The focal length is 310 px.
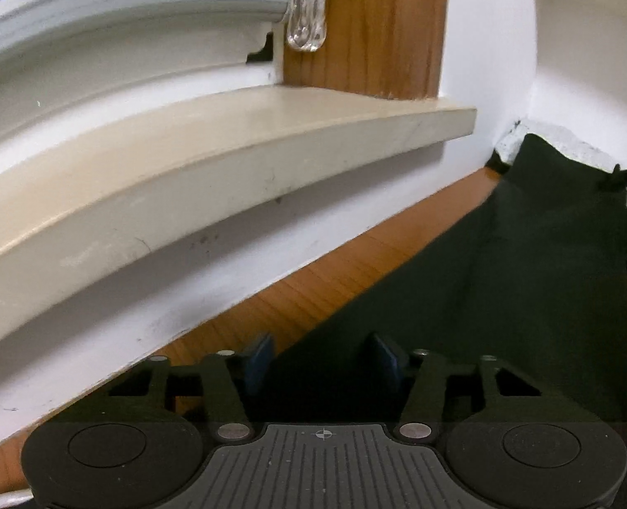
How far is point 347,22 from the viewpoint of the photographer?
6.71 inches

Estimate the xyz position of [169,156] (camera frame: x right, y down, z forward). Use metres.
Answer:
(-0.050, -0.034, 0.094)

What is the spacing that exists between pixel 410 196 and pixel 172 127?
0.24 meters

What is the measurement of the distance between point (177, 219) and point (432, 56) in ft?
0.72

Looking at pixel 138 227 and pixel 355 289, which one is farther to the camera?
pixel 355 289

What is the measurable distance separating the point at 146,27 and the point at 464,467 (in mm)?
245

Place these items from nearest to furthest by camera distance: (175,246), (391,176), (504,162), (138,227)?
1. (138,227)
2. (175,246)
3. (391,176)
4. (504,162)

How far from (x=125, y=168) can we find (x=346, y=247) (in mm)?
183

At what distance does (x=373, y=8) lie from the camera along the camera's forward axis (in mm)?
155

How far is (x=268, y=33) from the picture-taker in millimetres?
207

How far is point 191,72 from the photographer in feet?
0.62

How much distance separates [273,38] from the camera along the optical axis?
8.40 inches

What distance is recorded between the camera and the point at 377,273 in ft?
0.72

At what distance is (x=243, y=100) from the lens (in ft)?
0.58

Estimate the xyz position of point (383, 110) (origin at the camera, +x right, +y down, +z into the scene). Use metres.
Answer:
(0.039, -0.083, 0.159)

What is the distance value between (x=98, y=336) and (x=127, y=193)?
95mm

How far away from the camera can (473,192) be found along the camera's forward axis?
0.34 m

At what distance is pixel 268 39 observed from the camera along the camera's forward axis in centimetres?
21.1

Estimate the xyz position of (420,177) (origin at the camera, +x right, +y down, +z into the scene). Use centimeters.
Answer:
(11.0, -8.0, 29.9)

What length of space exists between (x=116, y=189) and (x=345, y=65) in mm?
185

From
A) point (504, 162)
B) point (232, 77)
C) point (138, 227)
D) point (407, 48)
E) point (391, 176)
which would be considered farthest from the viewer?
point (504, 162)

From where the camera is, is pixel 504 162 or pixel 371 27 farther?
pixel 504 162
